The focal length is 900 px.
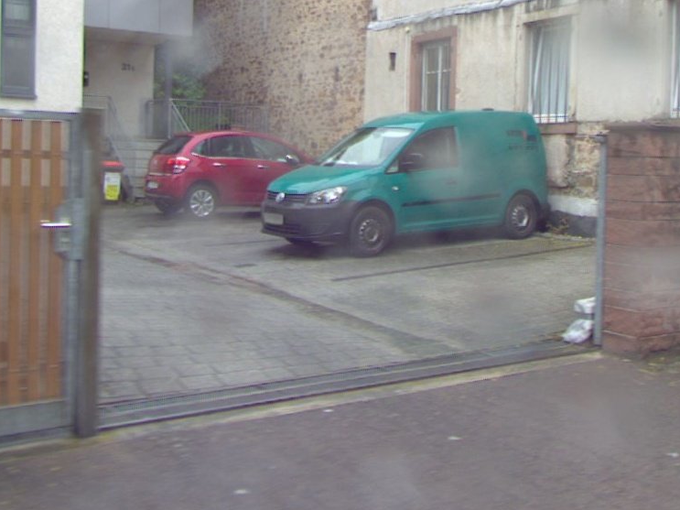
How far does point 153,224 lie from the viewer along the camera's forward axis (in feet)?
45.1

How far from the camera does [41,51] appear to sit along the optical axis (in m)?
17.7

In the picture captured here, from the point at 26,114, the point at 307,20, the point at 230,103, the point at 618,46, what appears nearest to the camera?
the point at 618,46

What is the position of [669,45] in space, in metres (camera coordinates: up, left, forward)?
(2.61, -4.25, 11.70)

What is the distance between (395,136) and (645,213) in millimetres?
5420

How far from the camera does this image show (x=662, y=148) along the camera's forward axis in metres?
6.85

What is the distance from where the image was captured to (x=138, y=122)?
21343mm

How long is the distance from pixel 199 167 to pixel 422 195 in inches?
205

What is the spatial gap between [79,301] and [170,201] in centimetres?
1259

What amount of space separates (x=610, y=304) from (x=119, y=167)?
13.8 m

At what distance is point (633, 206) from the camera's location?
681 cm

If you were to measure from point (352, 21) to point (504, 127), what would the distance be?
6.27 m

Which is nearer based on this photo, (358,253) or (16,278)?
(16,278)

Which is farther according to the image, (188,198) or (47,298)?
(188,198)

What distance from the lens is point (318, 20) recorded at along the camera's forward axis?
754 inches

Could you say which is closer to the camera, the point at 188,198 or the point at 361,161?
the point at 361,161

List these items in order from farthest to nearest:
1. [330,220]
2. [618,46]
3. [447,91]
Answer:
1. [447,91]
2. [618,46]
3. [330,220]

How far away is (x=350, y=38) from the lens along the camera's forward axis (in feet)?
59.4

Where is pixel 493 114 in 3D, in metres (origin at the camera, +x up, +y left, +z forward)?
(1.90, -2.15, 12.68)

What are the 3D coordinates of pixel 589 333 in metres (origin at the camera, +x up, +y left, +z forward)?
(-0.58, -1.95, 7.23)

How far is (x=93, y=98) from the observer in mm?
20705

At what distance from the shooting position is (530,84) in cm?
1394

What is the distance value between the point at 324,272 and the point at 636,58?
209 inches
